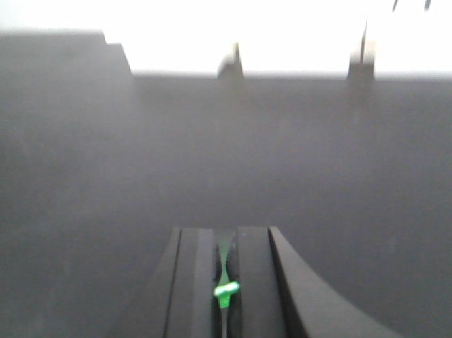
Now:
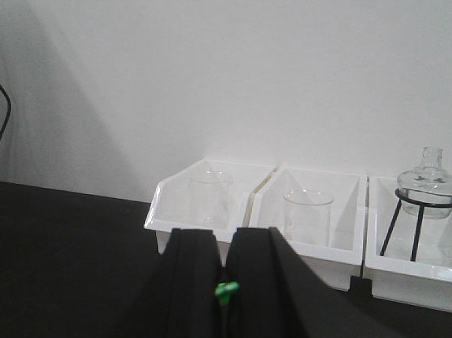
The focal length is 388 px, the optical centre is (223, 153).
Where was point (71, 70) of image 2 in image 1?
out of view
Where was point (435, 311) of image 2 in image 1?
[445, 84]
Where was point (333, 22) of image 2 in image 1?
out of view
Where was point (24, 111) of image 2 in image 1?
out of view
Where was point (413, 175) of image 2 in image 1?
out of view
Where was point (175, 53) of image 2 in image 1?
out of view
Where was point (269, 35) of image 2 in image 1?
out of view
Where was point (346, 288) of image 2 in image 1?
[344, 77]
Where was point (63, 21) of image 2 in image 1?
out of view
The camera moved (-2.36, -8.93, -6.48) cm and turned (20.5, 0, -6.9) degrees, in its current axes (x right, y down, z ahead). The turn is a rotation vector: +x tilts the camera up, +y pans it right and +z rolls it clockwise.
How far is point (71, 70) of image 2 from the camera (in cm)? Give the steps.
Same point in image 1: out of view, so can't triangulate
Estimated depth ≈ 86.6 cm
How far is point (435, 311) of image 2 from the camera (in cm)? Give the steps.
Same point in image 1: (445, 84)
Lens distortion: small
Without the rotation = (445, 84) rotated by (-20.5, 0, 6.9) degrees = (446, 252)
Parallax in y = 252 − 311 = -59 px
Pixels from centre = 252 − 153 = 99 px
Depth = (focal length × move down − pixels from centre × move ahead) / parallax = (388 × (-8.93) − 99 × (-6.48)) / (-59) = (-3464.84 − (-641.52)) / (-59) = -2823.32 / (-59) = 47.9 cm
